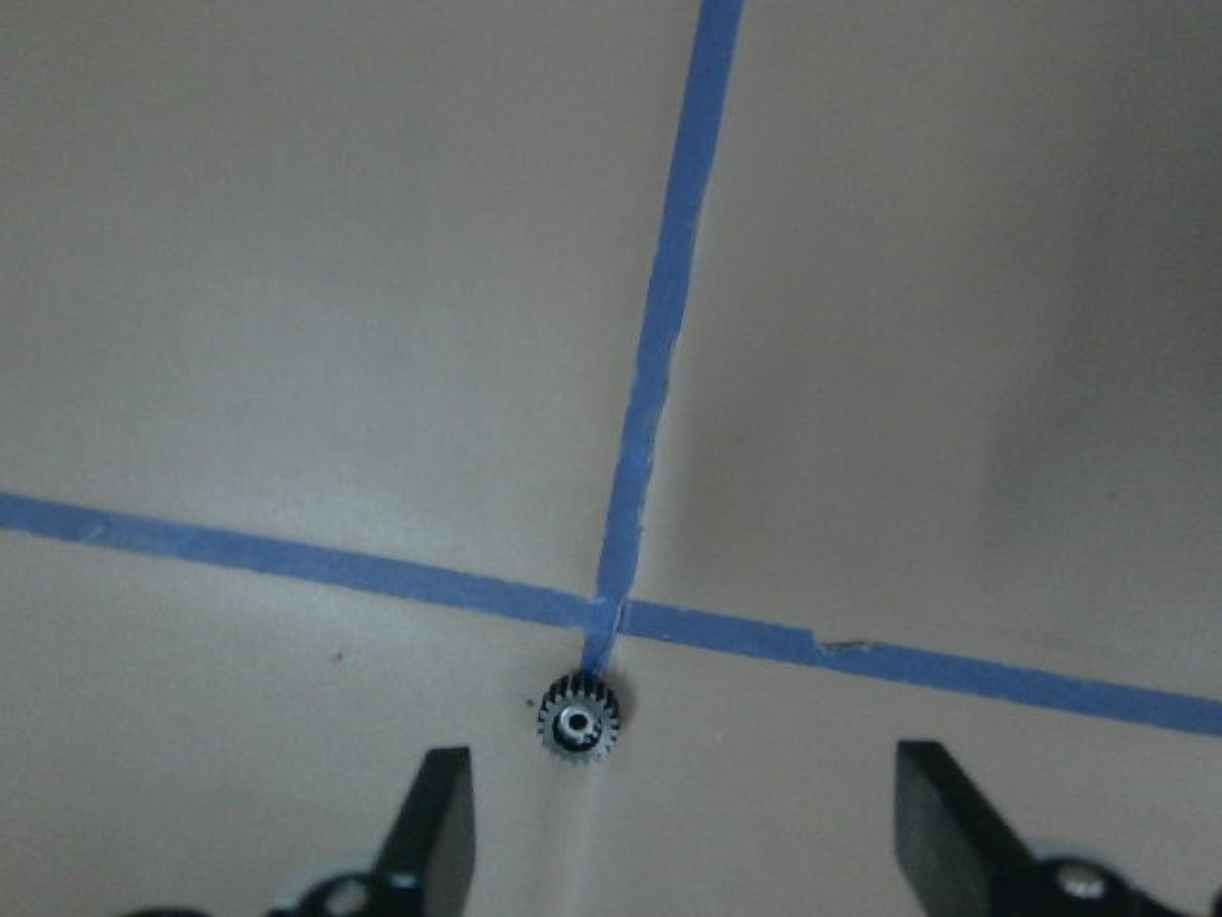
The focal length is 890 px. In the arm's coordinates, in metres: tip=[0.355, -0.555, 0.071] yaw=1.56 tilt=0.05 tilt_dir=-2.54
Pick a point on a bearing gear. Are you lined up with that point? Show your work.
Bearing gear: pixel (579, 711)
Spot straight below the gripper: (668, 651)
Gap right in the picture ~ -0.024 m
Gap up in the picture ~ -0.013 m
Picture right, in the arm's axes = (cos(yaw), sin(yaw)) = (cos(1.56), sin(1.56)) = (0.011, 1.000)
Picture up, in the arm's axes = (-sin(yaw), cos(yaw)) = (-1.000, 0.011)
Move = gap right * picture right + gap up * picture up = -0.024 * (0.011, 1.000) + (-0.013) * (-1.000, 0.011) = (0.013, -0.024) m
Goal = tip + move = (0.355, -0.555) + (0.013, -0.024) = (0.368, -0.579) m
Length of the move = sqrt(0.013**2 + (-0.024)**2) = 0.027 m
Lined up (within 0.02 m)? 0.027 >= 0.02, so no
